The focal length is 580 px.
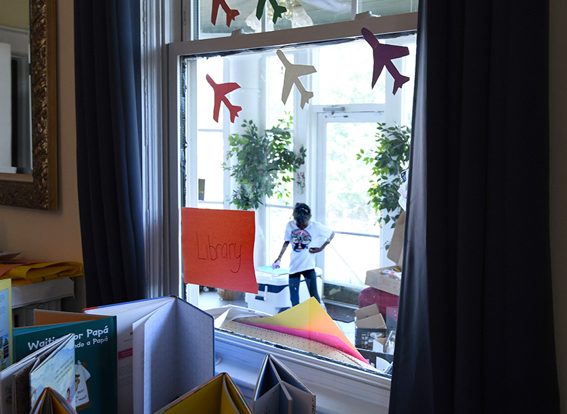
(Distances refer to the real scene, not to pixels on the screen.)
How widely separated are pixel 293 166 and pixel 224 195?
0.25 metres

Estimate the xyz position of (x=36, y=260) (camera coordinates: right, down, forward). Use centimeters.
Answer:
(-91, 20, 208)

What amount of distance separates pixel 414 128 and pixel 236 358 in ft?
2.73

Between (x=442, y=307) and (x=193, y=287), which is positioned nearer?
(x=442, y=307)

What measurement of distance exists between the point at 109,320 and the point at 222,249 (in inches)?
16.0

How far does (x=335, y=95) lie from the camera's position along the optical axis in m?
1.40

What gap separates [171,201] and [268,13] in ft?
1.94

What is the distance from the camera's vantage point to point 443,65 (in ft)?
3.37

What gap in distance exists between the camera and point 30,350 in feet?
3.86

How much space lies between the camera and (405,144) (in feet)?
4.28

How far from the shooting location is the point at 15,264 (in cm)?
188

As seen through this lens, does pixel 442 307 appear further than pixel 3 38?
No

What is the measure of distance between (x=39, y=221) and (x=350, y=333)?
4.10 ft

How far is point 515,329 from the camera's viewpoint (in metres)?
0.94

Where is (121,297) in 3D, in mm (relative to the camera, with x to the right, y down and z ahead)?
(-468, 261, 1649)

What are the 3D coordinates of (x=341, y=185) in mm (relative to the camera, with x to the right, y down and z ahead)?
(137, -50, 1416)

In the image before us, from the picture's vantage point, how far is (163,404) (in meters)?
1.33

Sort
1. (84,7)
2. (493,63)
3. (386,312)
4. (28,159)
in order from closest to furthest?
(493,63)
(386,312)
(84,7)
(28,159)

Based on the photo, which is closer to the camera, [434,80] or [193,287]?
[434,80]

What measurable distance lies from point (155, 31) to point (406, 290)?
1057 millimetres

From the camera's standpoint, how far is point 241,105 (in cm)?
159

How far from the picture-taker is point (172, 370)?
4.49ft

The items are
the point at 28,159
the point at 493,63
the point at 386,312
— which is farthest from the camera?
the point at 28,159
